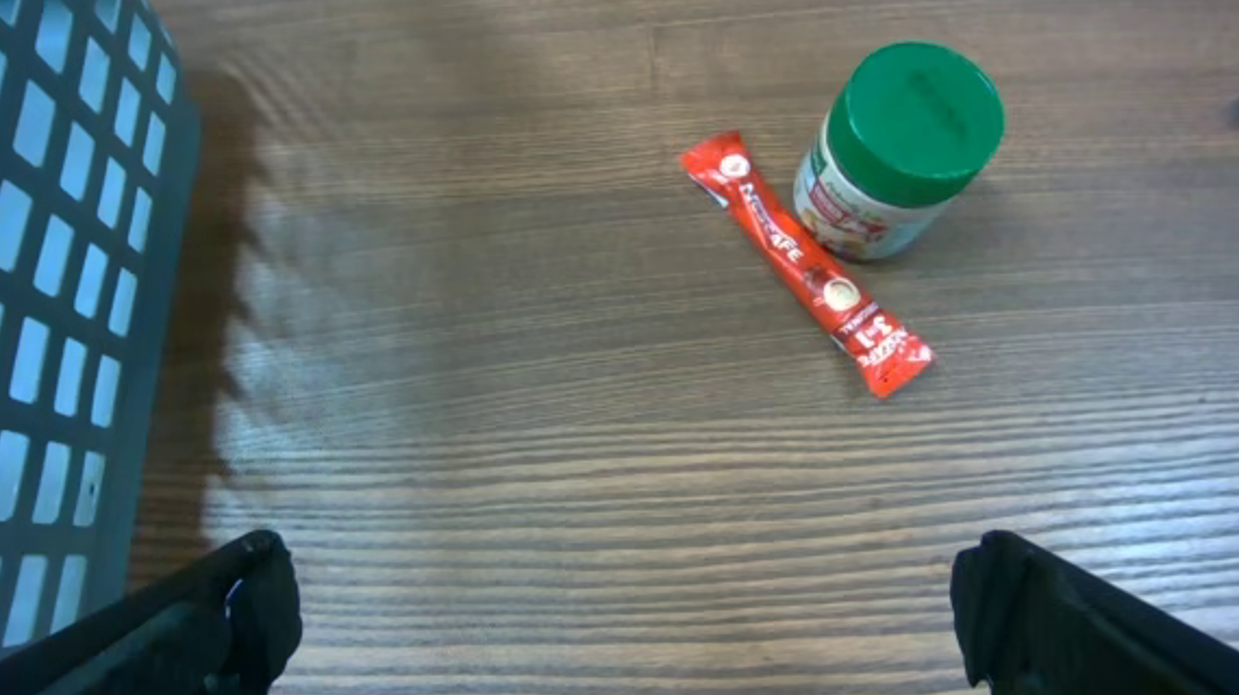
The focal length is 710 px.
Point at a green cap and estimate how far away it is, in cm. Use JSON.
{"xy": [918, 120], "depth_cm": 28.2}
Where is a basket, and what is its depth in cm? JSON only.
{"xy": [66, 109], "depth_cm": 24.2}
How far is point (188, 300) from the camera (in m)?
0.335
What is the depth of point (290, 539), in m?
0.304
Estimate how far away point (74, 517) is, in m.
0.245
